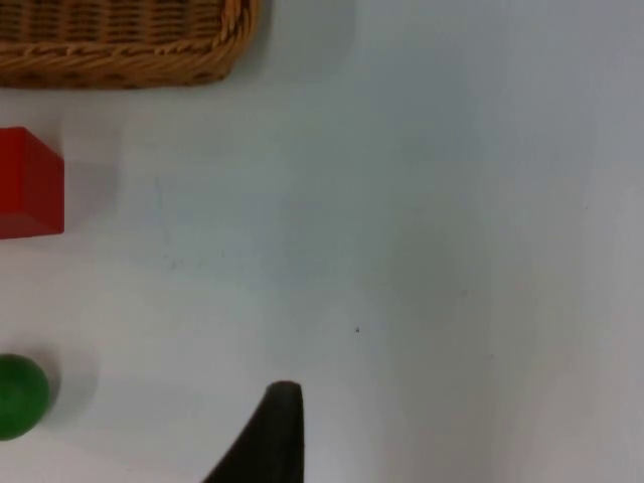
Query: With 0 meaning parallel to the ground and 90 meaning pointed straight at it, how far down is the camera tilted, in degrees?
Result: Around 74 deg
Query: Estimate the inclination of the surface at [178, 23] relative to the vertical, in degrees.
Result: Around 86 deg
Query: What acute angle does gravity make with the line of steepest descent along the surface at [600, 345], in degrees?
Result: Around 90 deg
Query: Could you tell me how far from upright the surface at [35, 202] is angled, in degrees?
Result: Around 1 deg
